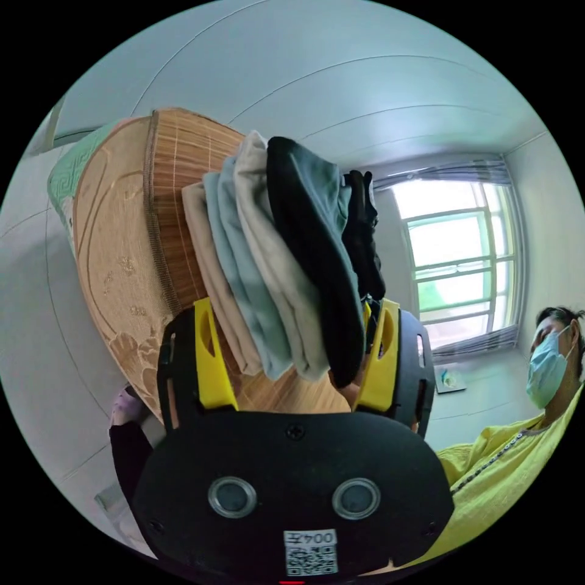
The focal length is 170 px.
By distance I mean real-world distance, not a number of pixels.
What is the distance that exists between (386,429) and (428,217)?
301.5 centimetres

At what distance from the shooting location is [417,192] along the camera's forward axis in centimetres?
191.1

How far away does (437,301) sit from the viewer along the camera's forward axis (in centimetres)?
225.5

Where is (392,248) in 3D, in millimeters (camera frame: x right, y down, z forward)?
(1502, -745, 2320)

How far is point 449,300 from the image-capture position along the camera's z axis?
214.5 cm

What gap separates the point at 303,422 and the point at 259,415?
0.015 metres

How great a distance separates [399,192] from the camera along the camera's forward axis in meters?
2.041

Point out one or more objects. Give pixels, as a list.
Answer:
- dark green t-shirt (317, 268)

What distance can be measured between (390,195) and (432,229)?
831 millimetres

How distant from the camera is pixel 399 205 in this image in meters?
2.103

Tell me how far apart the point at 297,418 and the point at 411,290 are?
2934mm

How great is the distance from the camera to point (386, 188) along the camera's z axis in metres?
2.100

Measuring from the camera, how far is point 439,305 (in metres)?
2.244

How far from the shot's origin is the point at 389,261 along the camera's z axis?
2.395 metres

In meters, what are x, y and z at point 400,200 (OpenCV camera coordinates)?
(1.611, -1.468, 2.071)
